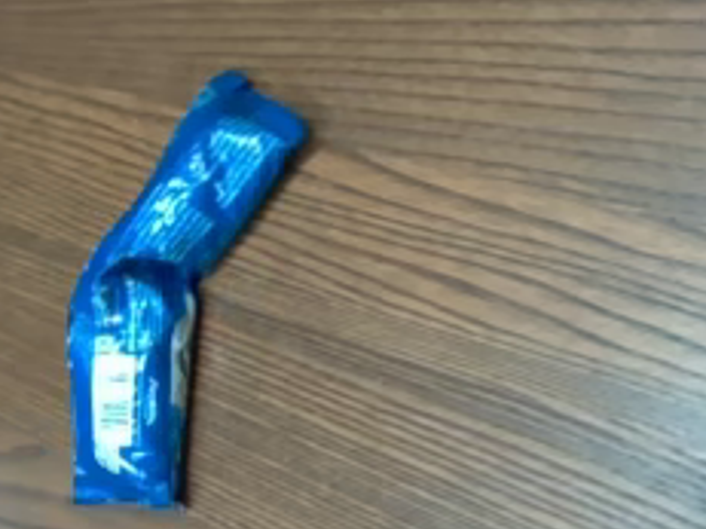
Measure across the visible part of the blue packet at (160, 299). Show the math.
Physical size ≈ 19.2 cm
Endpoints: (91, 504), (236, 75)
Size in the image = √((236 − 91)² + (504 − 75)²) = 453 px
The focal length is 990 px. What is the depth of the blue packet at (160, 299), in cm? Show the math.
Distance from the camera = focal length × physical size ÷ size in the image = 990 × 19.2 ÷ 453 = 42.0 cm
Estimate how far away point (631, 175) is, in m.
0.341
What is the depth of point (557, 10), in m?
0.361
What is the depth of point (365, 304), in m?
0.385
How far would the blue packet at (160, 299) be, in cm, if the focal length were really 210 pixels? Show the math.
Distance from the camera = focal length × physical size ÷ size in the image = 210 × 19.2 ÷ 453 = 8.9 cm
